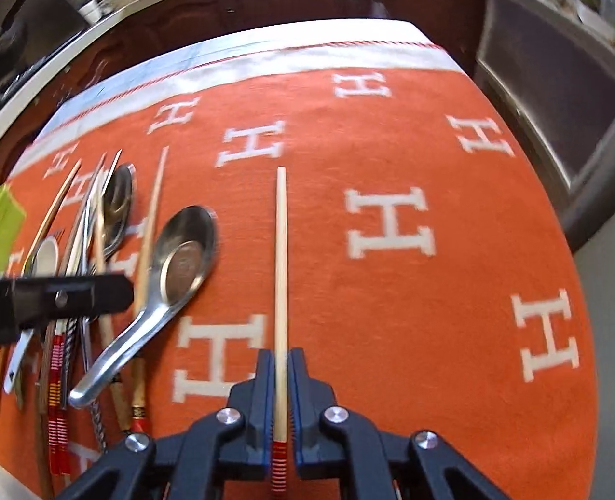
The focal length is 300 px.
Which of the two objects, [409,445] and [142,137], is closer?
[409,445]

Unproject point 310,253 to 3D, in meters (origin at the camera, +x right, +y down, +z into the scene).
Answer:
(0.002, 0.002, 0.153)

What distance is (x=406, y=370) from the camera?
119mm

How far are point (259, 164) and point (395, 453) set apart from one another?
0.177m

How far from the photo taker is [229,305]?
0.143 meters

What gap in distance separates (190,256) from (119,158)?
158 mm

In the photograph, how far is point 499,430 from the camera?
9.7 centimetres

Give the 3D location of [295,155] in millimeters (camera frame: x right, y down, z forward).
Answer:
(-7, -63, 190)

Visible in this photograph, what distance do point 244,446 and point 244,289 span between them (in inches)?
3.49

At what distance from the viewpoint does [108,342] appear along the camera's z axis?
12.6 cm

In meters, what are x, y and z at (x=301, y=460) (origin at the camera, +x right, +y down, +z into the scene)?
(0.000, 0.055, 0.063)

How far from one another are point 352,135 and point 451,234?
96 millimetres

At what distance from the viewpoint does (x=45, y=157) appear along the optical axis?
278 mm

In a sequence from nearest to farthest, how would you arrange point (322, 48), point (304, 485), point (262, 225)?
point (304, 485)
point (262, 225)
point (322, 48)

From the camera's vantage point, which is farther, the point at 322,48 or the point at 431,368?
the point at 322,48

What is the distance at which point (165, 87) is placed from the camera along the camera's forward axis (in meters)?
0.284

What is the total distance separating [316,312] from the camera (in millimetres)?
137

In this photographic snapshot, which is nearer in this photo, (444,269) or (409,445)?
(409,445)

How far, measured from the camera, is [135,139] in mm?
234

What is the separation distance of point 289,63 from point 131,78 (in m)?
0.277

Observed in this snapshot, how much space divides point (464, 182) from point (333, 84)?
0.473 feet

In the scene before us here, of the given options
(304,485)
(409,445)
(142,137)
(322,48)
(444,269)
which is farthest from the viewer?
(322,48)

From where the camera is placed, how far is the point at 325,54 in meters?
0.271
